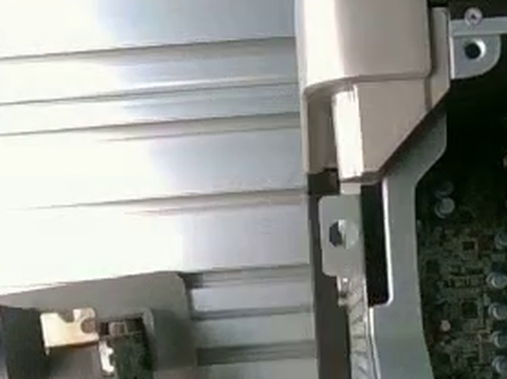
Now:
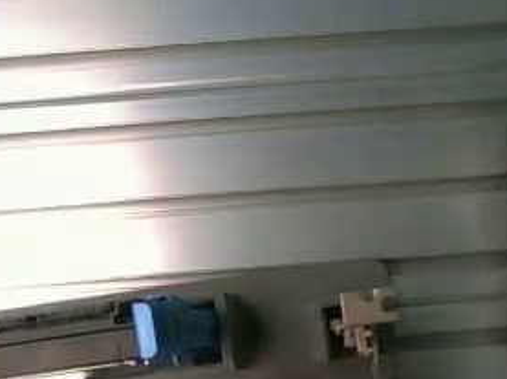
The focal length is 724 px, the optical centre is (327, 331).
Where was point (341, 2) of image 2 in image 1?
[143, 16]
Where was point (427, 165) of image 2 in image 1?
[228, 179]
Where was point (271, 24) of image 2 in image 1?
[74, 39]
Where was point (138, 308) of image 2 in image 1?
out of view
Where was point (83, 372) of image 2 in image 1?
out of view
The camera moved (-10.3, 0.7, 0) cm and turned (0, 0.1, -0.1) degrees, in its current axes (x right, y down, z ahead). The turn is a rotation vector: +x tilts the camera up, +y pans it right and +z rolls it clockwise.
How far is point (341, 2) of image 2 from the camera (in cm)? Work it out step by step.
Match in image 1: (143, 16)
Lens distortion: small
Corrected for the turn = (143, 16) rotated by (0, -0.1, 0.1) degrees = (142, 16)
Disparity in x = 142 - 341 = -199 px
Pixels from centre = 142 - 327 = -185 px
Depth = (focal length · move right - pixels from centre · move ahead) / disparity = (724 · (-10.3) - (-185) · 0) / (-199) = (-7457.2 - 0) / (-199) = -7457.2 / (-199) = 37.5 cm
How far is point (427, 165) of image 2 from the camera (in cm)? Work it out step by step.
Match in image 1: (228, 179)
Lens distortion: small
Corrected for the turn = (228, 179) rotated by (0, -0.1, 0.1) degrees = (227, 179)
Disparity in x = 227 - 427 = -200 px
Pixels from centre = 227 - 327 = -100 px
Depth = (focal length · move right - pixels from centre · move ahead) / disparity = (724 · (-10.3) - (-100) · 0) / (-200) = (-7457.2 - 0) / (-200) = -7457.2 / (-200) = 37.3 cm
